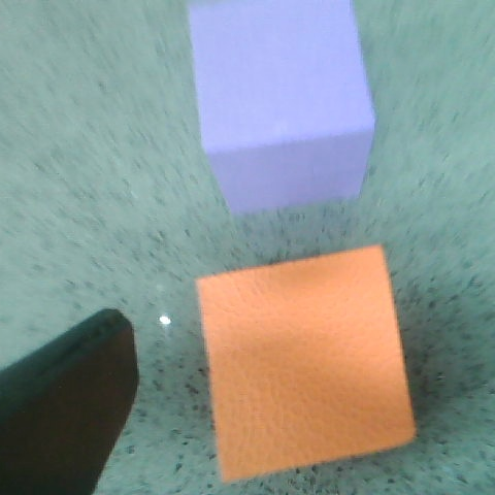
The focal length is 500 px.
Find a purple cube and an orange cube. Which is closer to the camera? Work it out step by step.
Purple cube: at (284, 98), depth ≈ 18.3 cm
Orange cube: at (304, 361), depth ≈ 15.2 cm
Comparison: 15.2 < 18.3
Closer to the camera: orange cube
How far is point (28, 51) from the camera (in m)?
0.264
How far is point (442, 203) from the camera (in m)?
0.234
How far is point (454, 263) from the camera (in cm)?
22.5
